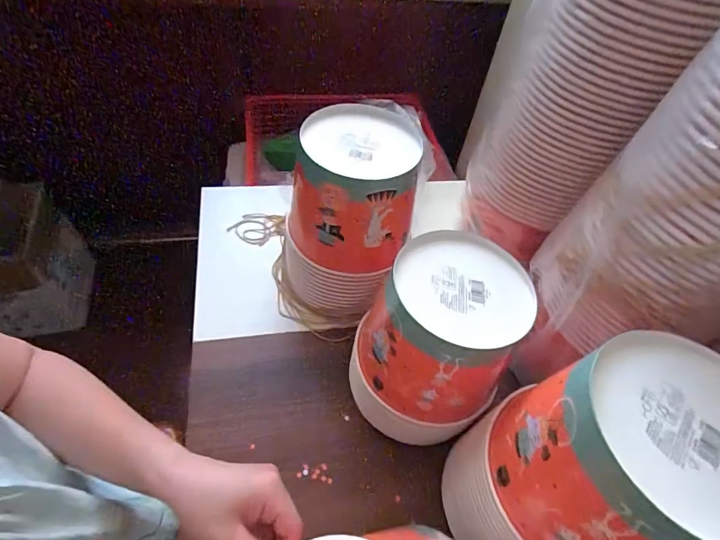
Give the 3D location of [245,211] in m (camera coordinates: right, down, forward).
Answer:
(-0.178, -0.090, 0.642)

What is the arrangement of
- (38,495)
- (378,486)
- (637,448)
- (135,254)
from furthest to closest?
1. (135,254)
2. (378,486)
3. (38,495)
4. (637,448)

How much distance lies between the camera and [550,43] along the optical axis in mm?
426

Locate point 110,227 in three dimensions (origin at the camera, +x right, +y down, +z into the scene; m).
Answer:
(-0.337, -0.057, 0.560)

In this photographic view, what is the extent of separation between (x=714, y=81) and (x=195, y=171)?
506 millimetres

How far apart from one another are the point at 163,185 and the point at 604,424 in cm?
53.5

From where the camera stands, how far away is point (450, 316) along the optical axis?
354 millimetres

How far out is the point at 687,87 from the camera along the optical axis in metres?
0.28

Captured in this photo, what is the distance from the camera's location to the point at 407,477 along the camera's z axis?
0.44 m

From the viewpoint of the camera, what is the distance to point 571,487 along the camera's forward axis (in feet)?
0.87

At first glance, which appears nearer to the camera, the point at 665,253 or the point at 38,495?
the point at 38,495

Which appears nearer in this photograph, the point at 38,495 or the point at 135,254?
the point at 38,495

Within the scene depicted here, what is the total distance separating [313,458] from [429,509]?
13.1 centimetres

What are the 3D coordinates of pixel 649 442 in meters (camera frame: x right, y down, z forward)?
(0.173, 0.103, 0.247)

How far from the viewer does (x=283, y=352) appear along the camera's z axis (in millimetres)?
523

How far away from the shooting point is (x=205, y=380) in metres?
0.48

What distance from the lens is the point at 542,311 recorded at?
44.4 cm

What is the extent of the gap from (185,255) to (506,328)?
0.45 m

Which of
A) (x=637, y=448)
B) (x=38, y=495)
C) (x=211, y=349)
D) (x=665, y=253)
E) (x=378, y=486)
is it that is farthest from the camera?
(x=211, y=349)

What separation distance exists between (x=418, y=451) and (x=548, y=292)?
0.22 meters

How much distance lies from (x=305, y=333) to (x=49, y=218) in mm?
364

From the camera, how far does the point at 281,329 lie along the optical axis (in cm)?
53.8

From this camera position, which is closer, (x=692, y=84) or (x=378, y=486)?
(x=692, y=84)
